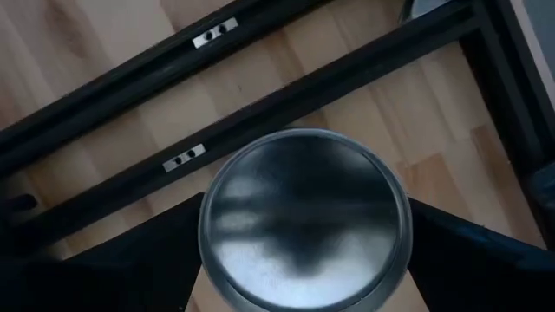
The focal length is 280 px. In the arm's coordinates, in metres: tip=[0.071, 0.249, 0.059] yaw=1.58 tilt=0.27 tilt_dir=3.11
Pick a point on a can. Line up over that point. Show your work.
Can: pixel (303, 220)
Spot straight below the gripper: (305, 207)
Error right in the picture ≈ -0.002 m
Error up in the picture ≈ 0.001 m
Picture right, in the arm's axes = (cos(yaw), sin(yaw)) = (cos(1.58), sin(1.58)) = (-0.009, 1.000)
Picture up, in the arm's axes = (-sin(yaw), cos(yaw)) = (-1.000, -0.009)
Move = error right * picture right + error up * picture up = -0.002 * (-0.009, 1.000) + 0.001 * (-1.000, -0.009) = (-0.001, -0.002) m
New position = tip + move = (0.071, 0.249) + (-0.001, -0.002) = (0.070, 0.247) m
Distance to move = sqrt((-0.001)^2 + (-0.002)^2) = 0.002 m
Lined up to begin with (within 0.02 m)? 0.002 < 0.02, so yes
